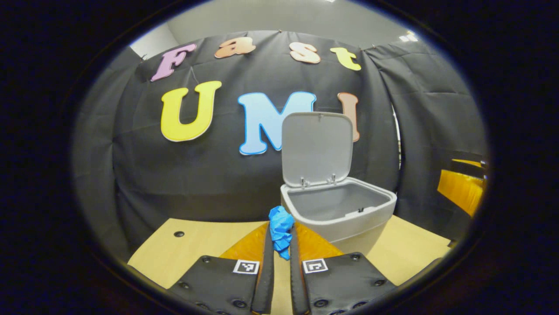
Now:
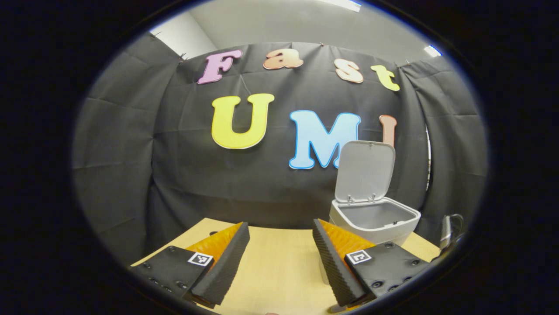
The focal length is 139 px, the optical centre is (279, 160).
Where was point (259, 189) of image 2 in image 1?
[212, 181]
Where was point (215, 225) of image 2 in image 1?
[180, 225]
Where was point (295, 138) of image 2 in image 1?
[244, 123]
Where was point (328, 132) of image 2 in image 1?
[280, 112]
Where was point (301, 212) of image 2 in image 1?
[261, 201]
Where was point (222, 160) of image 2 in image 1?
[175, 155]
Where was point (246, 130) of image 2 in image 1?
[193, 119]
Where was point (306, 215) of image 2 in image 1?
[266, 204]
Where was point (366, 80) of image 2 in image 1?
[323, 61]
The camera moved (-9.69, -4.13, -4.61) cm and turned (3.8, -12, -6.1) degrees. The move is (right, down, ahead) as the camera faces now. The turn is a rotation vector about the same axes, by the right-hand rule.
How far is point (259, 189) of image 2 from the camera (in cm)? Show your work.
Same point in image 1: (212, 181)
Lens distortion: too large to triangulate
Depth ~ 71.7 cm
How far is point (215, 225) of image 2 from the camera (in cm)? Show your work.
Same point in image 1: (180, 225)
Lens distortion: too large to triangulate
Depth ~ 66.2 cm
